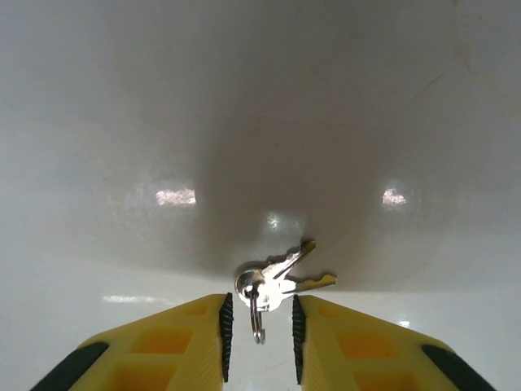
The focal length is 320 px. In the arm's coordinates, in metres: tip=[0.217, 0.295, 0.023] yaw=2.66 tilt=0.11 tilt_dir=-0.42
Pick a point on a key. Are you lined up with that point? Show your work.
Key: at (282, 277)
Where the gripper would land: (266, 289)
Offset right in the image ≈ 0.005 m
Offset up in the image ≈ 0.006 m
Image right, in the arm's axes = (cos(yaw), sin(yaw)) = (cos(2.66), sin(2.66)) = (-0.886, 0.463)
Image up, in the arm's axes = (-sin(yaw), cos(yaw)) = (-0.463, -0.886)
Move = offset right × image right + offset up × image up = 0.005 × (-0.886, 0.463) + 0.006 × (-0.463, -0.886) = (-0.007, -0.003) m
Goal = tip + move = (0.217, 0.295) + (-0.007, -0.003) = (0.210, 0.292) m
Distance to move = √((-0.007)² + (-0.003)²) = 0.008 m
Lined up (within 0.02 m)? 0.008 < 0.02, so yes
